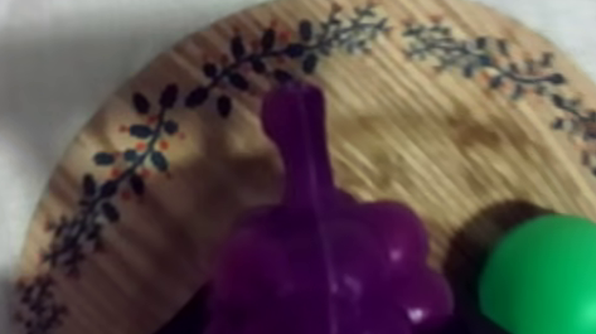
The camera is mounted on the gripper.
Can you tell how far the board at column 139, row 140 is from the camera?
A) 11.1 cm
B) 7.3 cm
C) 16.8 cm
C) 16.8 cm

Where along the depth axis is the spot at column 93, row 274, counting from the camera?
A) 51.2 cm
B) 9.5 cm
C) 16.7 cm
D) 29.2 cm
C) 16.7 cm

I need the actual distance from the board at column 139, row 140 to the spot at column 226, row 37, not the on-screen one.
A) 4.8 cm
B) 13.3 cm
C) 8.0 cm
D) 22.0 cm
A) 4.8 cm

